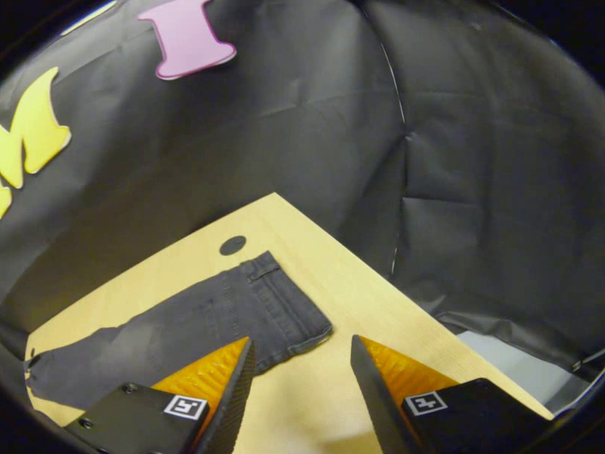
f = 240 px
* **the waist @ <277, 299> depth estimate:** 0.247 metres.
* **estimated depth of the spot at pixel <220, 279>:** 0.307 metres.
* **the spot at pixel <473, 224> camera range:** 0.555 metres.
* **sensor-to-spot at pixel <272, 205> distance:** 0.505 metres.
